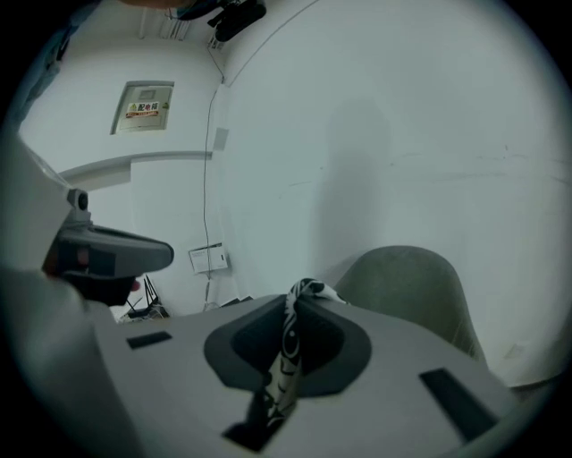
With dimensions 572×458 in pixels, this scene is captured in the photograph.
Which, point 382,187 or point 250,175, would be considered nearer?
point 382,187

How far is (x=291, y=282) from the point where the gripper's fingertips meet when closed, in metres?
0.64

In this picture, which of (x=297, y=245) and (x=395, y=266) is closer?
(x=395, y=266)

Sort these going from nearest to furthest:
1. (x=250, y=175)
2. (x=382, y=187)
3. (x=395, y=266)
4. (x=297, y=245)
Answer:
(x=395, y=266)
(x=382, y=187)
(x=297, y=245)
(x=250, y=175)

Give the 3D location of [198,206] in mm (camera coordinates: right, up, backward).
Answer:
(-742, 175, -988)

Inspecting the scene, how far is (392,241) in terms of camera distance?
36.0cm

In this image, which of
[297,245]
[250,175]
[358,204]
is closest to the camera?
[358,204]

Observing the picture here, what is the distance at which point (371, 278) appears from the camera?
31.6 centimetres

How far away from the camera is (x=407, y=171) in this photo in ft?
0.97

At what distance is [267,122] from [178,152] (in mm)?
782

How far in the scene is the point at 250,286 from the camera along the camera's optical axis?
1069mm

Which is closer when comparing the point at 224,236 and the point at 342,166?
the point at 342,166

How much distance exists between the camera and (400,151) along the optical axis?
0.30 meters

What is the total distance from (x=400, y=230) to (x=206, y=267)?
1244 mm

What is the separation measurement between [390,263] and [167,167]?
1436 mm

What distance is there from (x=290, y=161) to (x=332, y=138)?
0.21 meters

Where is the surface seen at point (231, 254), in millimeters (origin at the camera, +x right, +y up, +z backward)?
(-523, -243, -1152)

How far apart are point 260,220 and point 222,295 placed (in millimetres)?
866

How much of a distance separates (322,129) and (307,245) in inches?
19.14

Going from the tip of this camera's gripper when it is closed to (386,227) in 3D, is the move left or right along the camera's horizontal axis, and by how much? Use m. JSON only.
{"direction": "right", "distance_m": 0.310}

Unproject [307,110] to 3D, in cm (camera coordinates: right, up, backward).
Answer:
(7.9, 49.5, -46.6)

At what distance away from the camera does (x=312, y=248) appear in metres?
0.59

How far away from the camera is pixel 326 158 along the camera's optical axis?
18.34 inches

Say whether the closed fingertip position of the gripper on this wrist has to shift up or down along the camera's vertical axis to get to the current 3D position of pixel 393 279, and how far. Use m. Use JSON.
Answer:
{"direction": "down", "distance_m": 0.079}

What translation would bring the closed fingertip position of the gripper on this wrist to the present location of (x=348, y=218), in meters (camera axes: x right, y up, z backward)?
(0.214, 0.084, -0.348)

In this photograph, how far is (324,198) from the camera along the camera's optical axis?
504 millimetres

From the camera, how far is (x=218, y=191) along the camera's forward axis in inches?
43.01
